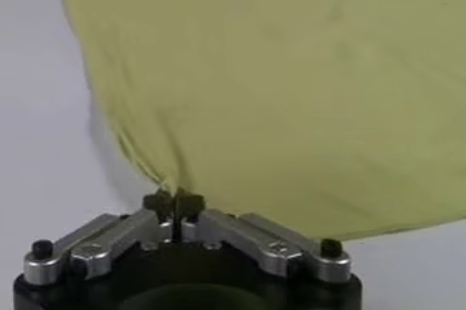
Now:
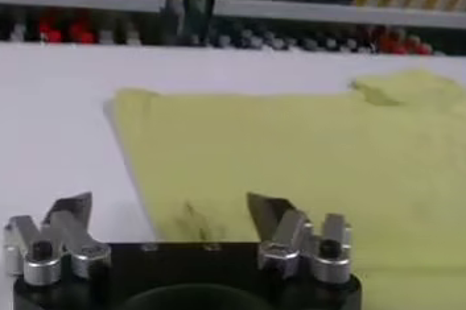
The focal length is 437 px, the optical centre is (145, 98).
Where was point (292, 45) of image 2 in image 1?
out of view
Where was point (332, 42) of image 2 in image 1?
out of view
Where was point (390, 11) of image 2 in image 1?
out of view
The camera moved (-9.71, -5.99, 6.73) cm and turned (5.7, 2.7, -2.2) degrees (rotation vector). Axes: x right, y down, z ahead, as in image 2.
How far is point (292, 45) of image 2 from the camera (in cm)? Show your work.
Match in image 1: out of view, so can't triangulate
Depth by eye: about 129.0 cm
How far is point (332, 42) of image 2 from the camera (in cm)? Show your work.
Match in image 1: out of view, so can't triangulate
Depth by eye: about 133.3 cm
